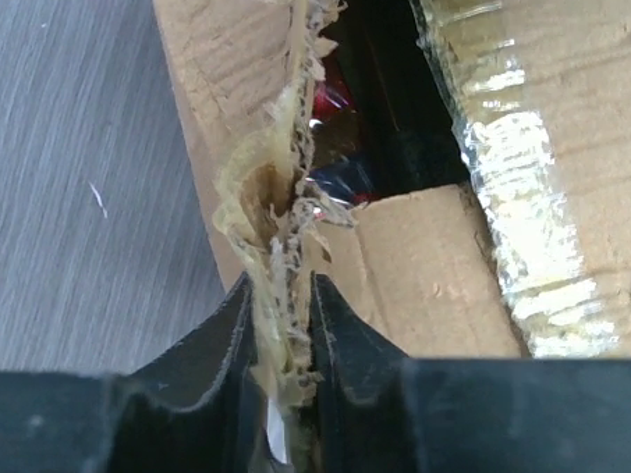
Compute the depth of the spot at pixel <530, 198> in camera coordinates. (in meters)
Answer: 0.162 m
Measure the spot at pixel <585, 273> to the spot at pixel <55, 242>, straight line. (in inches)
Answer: 11.1 in
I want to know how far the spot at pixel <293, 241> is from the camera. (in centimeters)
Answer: 11.8 cm
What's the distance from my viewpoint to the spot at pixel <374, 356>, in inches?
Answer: 3.5 in
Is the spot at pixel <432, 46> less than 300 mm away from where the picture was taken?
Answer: yes
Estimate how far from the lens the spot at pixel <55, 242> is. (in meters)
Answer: 0.321 m
